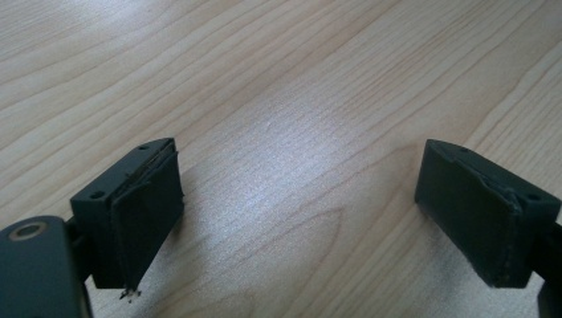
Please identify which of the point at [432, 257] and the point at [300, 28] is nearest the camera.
The point at [432, 257].

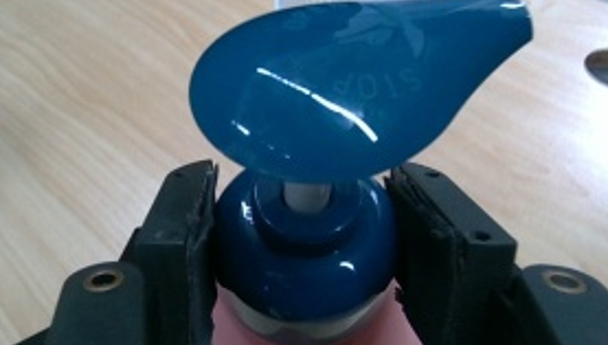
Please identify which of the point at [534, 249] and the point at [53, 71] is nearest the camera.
The point at [534, 249].

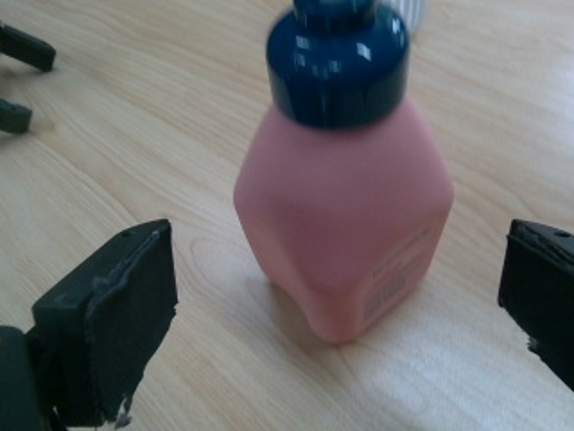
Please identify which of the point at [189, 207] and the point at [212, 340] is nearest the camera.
The point at [212, 340].

